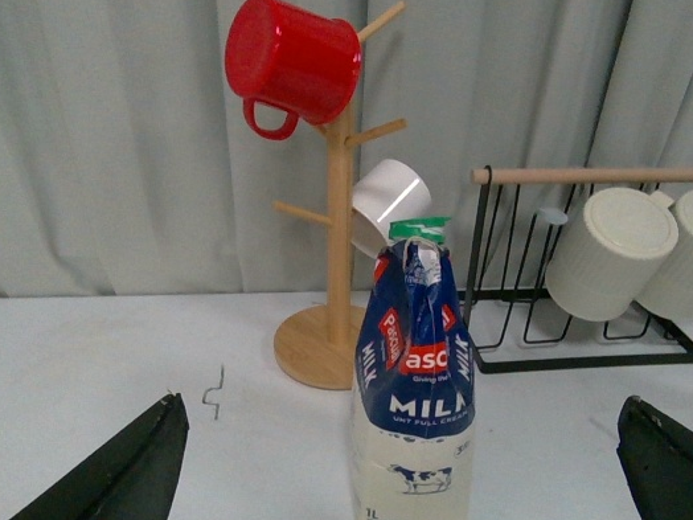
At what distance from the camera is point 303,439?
417 millimetres

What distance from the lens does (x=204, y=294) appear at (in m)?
0.60

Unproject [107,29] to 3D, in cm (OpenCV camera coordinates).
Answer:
(-19.2, -18.5, 43.2)

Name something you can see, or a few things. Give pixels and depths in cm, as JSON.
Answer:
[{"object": "milk", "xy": [414, 387], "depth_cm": 26.7}]

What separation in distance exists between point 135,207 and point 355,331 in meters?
0.25

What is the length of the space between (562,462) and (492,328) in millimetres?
175

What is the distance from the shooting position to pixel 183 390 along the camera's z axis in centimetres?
46.5

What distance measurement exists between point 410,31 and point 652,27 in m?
0.22

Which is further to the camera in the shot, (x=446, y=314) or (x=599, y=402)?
(x=599, y=402)

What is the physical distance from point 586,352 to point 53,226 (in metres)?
0.55

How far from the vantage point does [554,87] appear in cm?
49.2

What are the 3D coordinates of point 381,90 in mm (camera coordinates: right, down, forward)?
(31, -149, 475)

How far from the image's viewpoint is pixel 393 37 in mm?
449

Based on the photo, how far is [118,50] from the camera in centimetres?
44.2

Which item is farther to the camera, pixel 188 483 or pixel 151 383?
pixel 151 383

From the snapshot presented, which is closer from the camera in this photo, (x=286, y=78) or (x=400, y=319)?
(x=400, y=319)

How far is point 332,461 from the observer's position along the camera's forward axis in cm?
39.9

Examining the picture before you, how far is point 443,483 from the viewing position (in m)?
0.30
